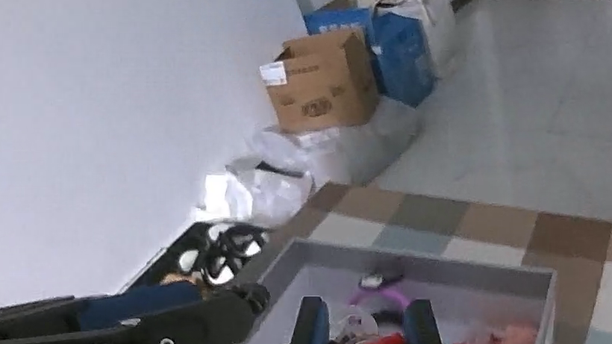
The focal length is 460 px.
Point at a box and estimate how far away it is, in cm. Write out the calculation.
Pixel: (319, 83)
Edges: (269, 95), (372, 71)
Size in pixels = √((372 − 269)² + (95 − 71)²) = 106 px
True size ≈ 28.8 cm
Distance = focal length × true size ÷ size in pixels = 460 × 28.8 ÷ 106 = 125.0 cm
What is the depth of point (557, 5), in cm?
202.5
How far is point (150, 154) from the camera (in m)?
1.036
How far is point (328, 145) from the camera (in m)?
1.183
